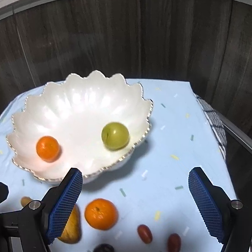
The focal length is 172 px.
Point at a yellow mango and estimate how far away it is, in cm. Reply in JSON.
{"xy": [73, 230], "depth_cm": 19.0}
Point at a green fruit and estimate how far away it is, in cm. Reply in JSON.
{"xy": [115, 135], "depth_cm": 28.3}
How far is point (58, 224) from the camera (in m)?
0.071
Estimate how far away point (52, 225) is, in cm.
6.5
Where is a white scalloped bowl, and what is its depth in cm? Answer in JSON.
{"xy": [66, 104], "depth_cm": 39.0}
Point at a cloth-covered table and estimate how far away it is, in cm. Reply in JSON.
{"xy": [174, 126], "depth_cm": 34.8}
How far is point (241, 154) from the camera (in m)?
0.414
